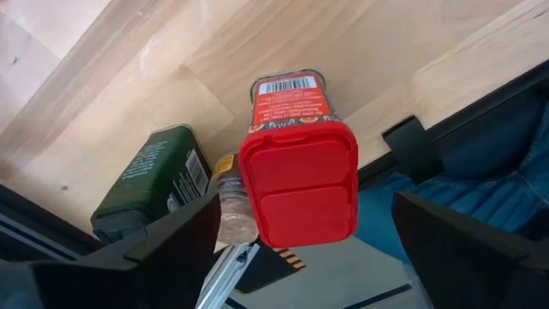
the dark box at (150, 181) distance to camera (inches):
5.5
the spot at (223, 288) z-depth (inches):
9.4
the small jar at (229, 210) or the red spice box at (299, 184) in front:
red spice box
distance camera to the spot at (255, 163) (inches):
4.4
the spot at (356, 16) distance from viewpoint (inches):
6.1
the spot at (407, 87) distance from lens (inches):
7.0
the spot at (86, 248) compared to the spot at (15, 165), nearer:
spot at (15, 165)
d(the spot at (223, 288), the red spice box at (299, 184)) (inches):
6.6
